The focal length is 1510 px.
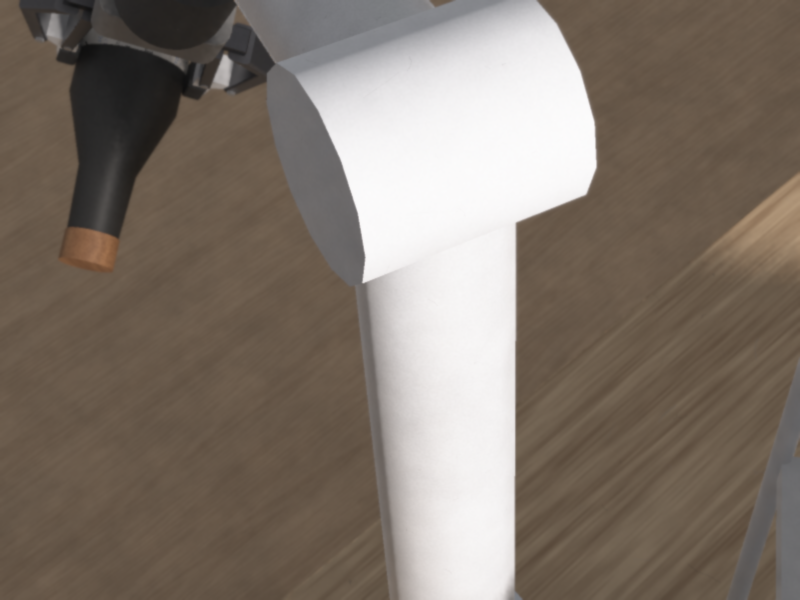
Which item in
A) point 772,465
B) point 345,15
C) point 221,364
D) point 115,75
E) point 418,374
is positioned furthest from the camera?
point 221,364

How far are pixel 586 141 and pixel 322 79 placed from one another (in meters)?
0.074

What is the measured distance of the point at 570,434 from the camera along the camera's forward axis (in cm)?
84.9

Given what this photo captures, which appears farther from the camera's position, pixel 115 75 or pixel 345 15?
pixel 115 75

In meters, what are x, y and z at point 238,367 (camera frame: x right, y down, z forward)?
(-0.190, 0.079, 1.776)

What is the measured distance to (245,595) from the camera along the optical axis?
5.208 ft

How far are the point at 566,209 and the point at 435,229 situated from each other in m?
1.535

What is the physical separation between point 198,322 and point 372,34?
1.431 meters

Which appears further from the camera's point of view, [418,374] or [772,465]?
[772,465]

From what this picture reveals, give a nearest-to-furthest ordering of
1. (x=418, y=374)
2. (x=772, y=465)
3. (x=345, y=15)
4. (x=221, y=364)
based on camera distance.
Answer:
(x=345, y=15) → (x=418, y=374) → (x=772, y=465) → (x=221, y=364)

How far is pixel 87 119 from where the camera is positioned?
2.664 ft

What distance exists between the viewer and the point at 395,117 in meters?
0.391

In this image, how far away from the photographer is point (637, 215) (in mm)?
1913

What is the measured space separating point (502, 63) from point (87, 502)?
134.8 centimetres

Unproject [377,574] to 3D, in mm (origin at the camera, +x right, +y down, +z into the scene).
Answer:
(-12, 145, 796)

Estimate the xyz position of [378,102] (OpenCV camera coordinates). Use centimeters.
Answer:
(-0.6, -5.1, 39.1)

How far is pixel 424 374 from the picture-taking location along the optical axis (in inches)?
18.35

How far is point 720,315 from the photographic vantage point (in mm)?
900

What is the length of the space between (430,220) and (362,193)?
0.023m

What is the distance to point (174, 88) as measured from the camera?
82.6 cm

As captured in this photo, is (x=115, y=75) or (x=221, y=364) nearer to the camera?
(x=115, y=75)

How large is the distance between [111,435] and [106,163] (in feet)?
3.119

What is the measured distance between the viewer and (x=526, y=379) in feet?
5.759
